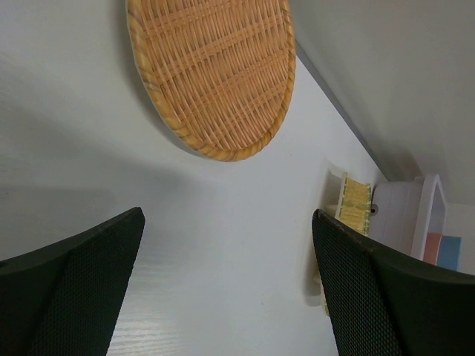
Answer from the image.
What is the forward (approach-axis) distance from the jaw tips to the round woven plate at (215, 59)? ~13.2 cm
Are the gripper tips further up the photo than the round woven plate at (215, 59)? no
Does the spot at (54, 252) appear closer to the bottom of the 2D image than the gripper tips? yes
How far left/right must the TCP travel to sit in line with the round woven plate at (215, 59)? 1.2 cm to the left
